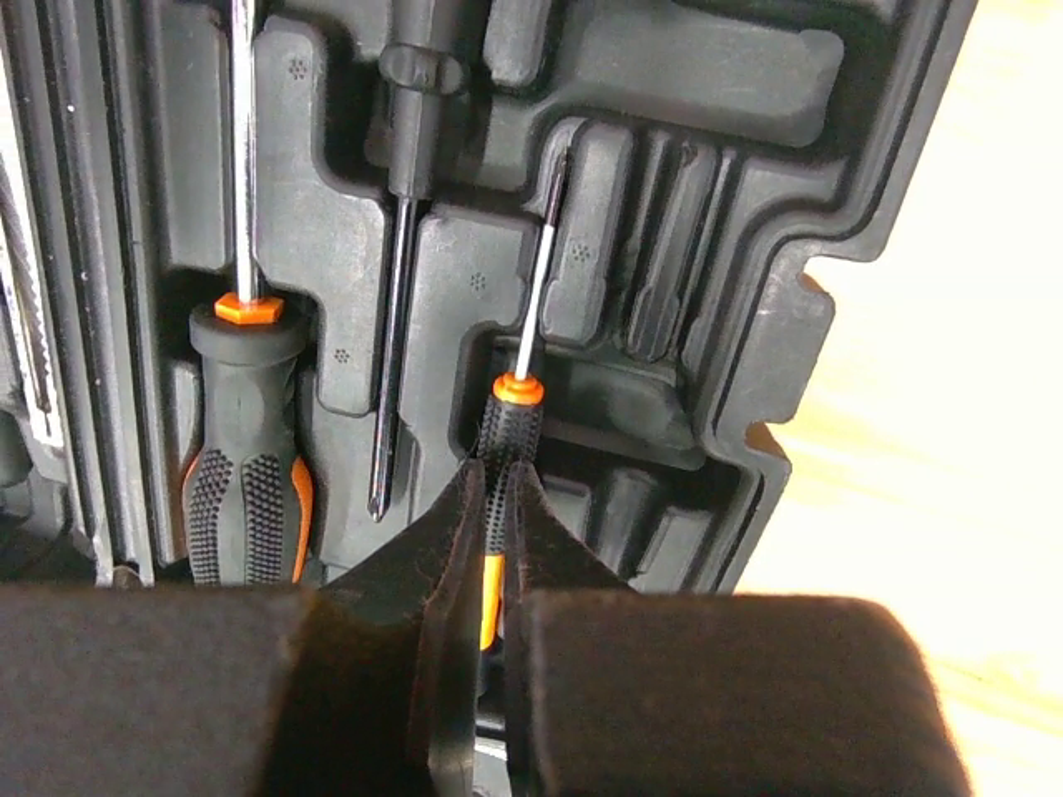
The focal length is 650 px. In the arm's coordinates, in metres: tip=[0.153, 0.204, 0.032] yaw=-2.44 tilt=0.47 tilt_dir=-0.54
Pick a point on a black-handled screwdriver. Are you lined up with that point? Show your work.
Black-handled screwdriver: pixel (437, 34)
Spot straight below the gripper: (498, 479)
Gap right in the image ≈ -0.009 m
Gap up in the image ≈ 0.090 m
Image right, in the arm's axes = (cos(yaw), sin(yaw)) = (cos(-2.44), sin(-2.44)) = (-0.764, -0.645)
Image up, in the arm's axes = (-sin(yaw), cos(yaw)) = (0.645, -0.764)
Move = gap right × image right + gap up × image up = -0.009 × (-0.764, -0.645) + 0.090 × (0.645, -0.764) = (0.065, -0.063) m
Target = tip + move = (0.153, 0.204) + (0.065, -0.063) = (0.218, 0.141) m
Distance to move = √(0.065² + (-0.063)²) = 0.091 m
Lined up (within 0.02 m)? 0.091 ≥ 0.02, so no
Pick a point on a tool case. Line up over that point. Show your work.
Tool case: pixel (743, 136)
Spot straight below the gripper: (498, 479)
Gap right in the image ≈ 0.046 m
Gap up in the image ≈ 0.073 m
Image right, in the arm's axes = (cos(yaw), sin(yaw)) = (cos(-2.44), sin(-2.44)) = (-0.764, -0.645)
Image up, in the arm's axes = (-sin(yaw), cos(yaw)) = (0.645, -0.764)
Move = gap right × image right + gap up × image up = 0.046 × (-0.764, -0.645) + 0.073 × (0.645, -0.764) = (0.012, -0.085) m
Target = tip + move = (0.153, 0.204) + (0.012, -0.085) = (0.165, 0.119) m
Distance to move = √(0.012² + (-0.085)²) = 0.086 m
Lined up before moving (within 0.02 m)? 0.086 ≥ 0.02, so no
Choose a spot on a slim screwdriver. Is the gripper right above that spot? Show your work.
Slim screwdriver: pixel (510, 427)
Spot straight below the gripper: (498, 479)
Gap right in the image ≈ 0.003 m
Gap up in the image ≈ 0.014 m
Image right, in the arm's axes = (cos(yaw), sin(yaw)) = (cos(-2.44), sin(-2.44)) = (-0.764, -0.645)
Image up, in the arm's axes = (-sin(yaw), cos(yaw)) = (0.645, -0.764)
Move = gap right × image right + gap up × image up = 0.003 × (-0.764, -0.645) + 0.014 × (0.645, -0.764) = (0.007, -0.013) m
Target = tip + move = (0.153, 0.204) + (0.007, -0.013) = (0.160, 0.191) m
Distance to move = √(0.007² + (-0.013)²) = 0.015 m
Lined up (within 0.02 m)? 0.015 < 0.02, so yes
